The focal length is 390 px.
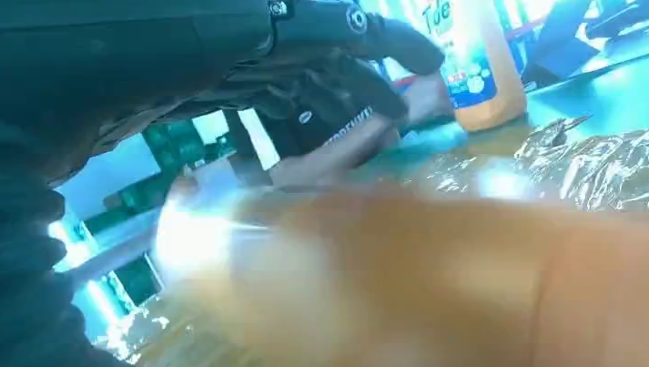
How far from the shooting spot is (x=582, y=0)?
28.19 inches

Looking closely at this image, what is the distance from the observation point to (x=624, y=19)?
0.752 m

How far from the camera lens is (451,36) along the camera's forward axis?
0.450 meters

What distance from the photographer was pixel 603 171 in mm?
225

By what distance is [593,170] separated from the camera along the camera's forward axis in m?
0.234

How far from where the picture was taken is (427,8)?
0.455m

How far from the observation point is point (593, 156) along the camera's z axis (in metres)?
0.255
